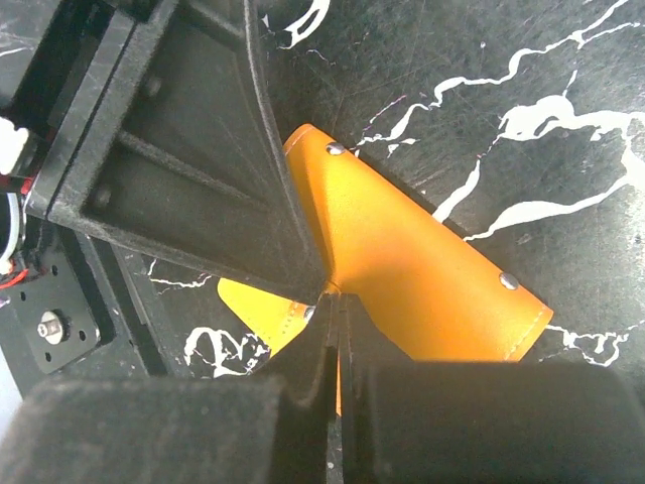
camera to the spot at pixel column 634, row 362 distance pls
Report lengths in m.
Maybe 0.123 meters.
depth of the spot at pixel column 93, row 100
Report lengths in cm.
The depth is 9.8 centimeters.
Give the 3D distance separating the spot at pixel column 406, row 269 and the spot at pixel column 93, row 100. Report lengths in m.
roughly 0.095 meters
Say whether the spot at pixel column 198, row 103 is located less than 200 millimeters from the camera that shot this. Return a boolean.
True
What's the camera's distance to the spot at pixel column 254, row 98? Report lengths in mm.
123 millimeters from the camera.
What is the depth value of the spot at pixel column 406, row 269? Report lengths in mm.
138 millimeters from the camera.
